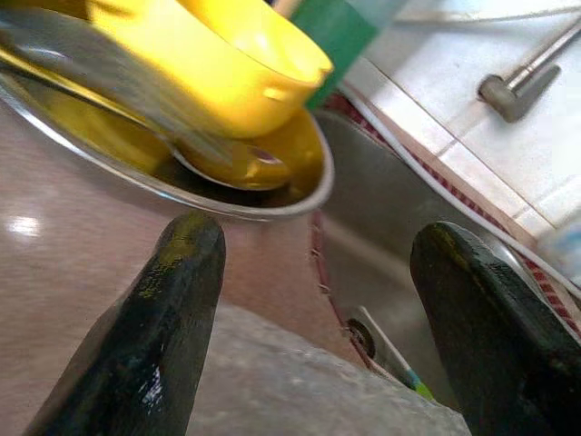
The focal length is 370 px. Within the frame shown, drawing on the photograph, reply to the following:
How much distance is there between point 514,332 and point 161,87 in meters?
0.13

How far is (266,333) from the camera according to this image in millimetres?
124

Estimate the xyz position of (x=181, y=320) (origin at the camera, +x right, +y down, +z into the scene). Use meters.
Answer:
(-0.020, 0.018, 0.064)

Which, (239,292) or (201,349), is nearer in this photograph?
(201,349)

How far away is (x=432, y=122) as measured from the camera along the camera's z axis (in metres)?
0.50

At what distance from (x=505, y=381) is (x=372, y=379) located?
84mm

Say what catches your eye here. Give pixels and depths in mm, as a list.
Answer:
- yellow bowl (210, 54): 129 mm

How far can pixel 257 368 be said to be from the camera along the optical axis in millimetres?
109

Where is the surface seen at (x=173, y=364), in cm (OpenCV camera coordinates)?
(-2.1, 2.5, 6.3)

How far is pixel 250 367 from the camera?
10.8cm

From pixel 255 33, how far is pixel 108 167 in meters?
0.14

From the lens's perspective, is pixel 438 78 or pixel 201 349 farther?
pixel 438 78

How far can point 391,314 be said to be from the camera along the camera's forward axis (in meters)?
0.49

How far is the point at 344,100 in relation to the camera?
403mm

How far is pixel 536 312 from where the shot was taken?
0.06m

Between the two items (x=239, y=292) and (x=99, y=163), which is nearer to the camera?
(x=99, y=163)

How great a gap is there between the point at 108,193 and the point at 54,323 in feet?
0.16

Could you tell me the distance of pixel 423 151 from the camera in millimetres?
506
